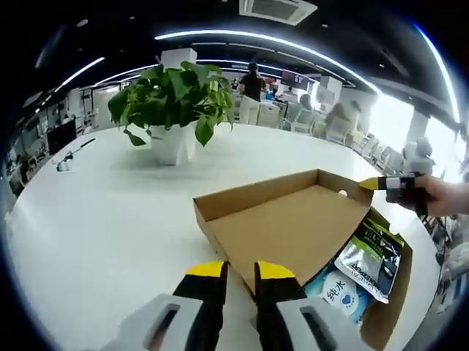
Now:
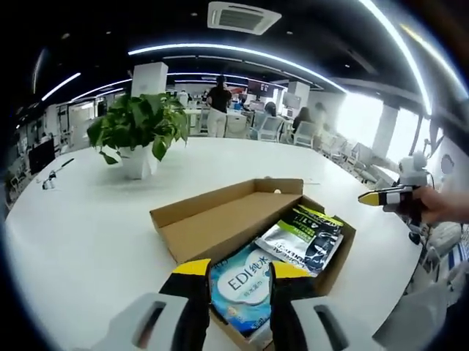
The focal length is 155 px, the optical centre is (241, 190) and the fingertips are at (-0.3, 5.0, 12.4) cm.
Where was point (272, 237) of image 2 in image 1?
[349, 257]
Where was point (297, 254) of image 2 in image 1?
[371, 277]
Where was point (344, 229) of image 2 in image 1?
[404, 249]
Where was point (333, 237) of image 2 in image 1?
[396, 257]
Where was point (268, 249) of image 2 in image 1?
[347, 272]
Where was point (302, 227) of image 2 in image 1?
[373, 245]
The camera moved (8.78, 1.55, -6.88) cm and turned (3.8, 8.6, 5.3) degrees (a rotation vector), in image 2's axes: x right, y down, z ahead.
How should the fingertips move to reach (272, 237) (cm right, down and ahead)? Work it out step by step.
In image 1: (349, 257)
Lens distortion: too large to triangulate
Depth ≈ 25.5 cm
Right of the camera ≈ 5.4 cm
Down from the camera ≈ 8.1 cm
Offset = (right, down, depth) - fingertips = (5.4, 8.1, 25.5) - (-0.3, 5.0, 12.4) = (5.7, 3.1, 13.1) cm
Is that point where the fingertips would close? no
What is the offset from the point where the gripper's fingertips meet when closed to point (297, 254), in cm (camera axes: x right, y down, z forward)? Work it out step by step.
In image 1: (371, 277)
Lens distortion: too large to triangulate
Depth ≈ 22.3 cm
Right of the camera ≈ 9.0 cm
Down from the camera ≈ 10.3 cm
Offset = (right, down, depth) - fingertips = (9.0, 10.3, 22.3) - (-0.3, 5.0, 12.4) = (9.3, 5.3, 9.9) cm
Is that point where the fingertips would close? no
